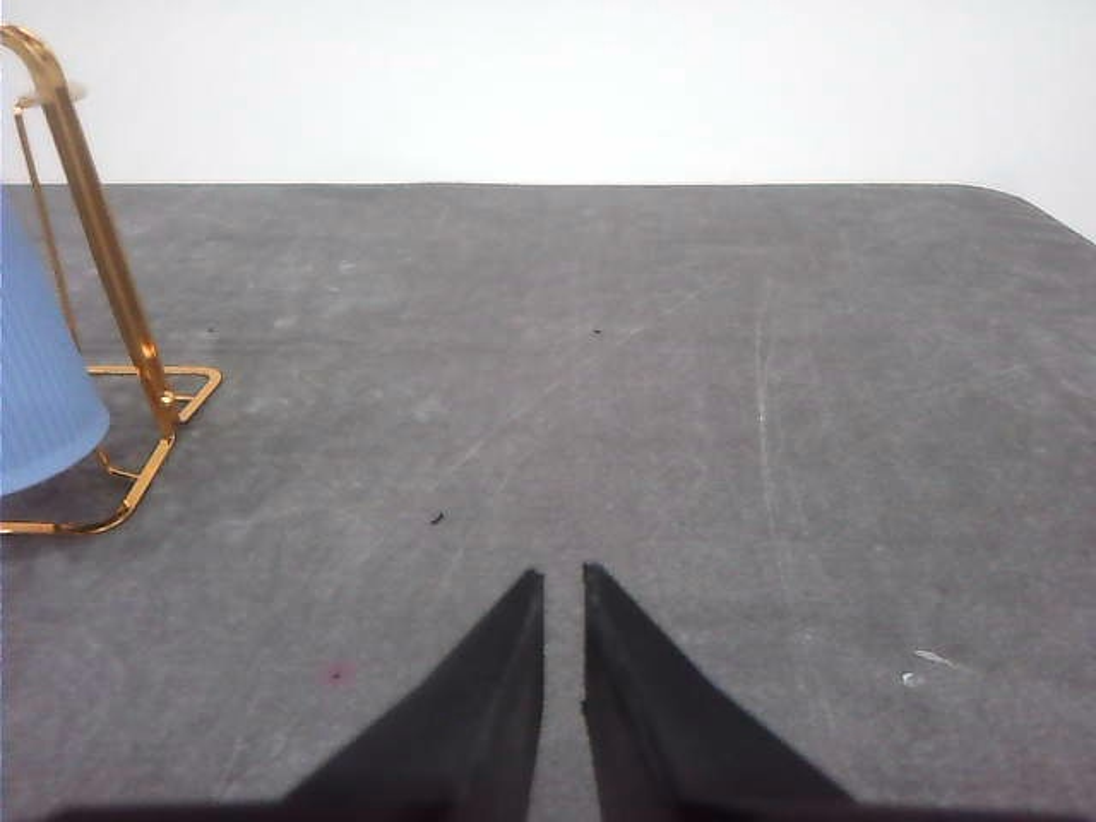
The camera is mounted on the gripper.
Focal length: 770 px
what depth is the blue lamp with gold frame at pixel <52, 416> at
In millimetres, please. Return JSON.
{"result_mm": 269}
